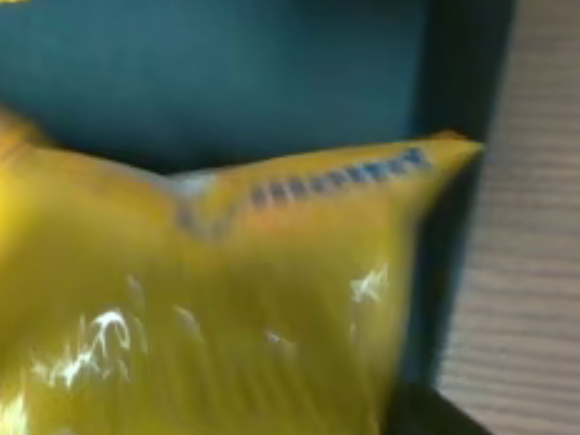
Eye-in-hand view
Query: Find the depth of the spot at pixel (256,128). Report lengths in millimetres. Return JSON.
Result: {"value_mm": 199}
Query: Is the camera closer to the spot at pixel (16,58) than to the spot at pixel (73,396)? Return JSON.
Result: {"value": false}
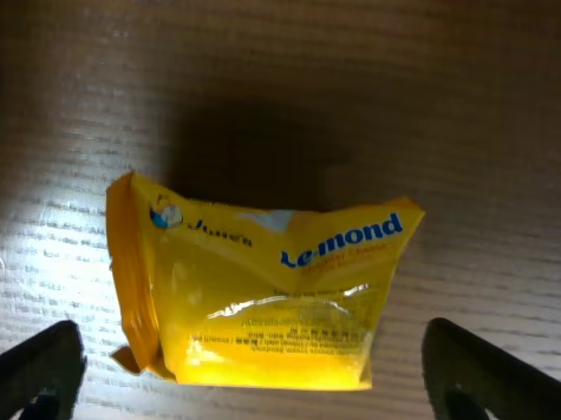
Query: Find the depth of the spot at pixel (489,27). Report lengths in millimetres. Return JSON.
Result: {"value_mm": 103}
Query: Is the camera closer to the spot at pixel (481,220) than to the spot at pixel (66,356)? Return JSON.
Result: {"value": false}
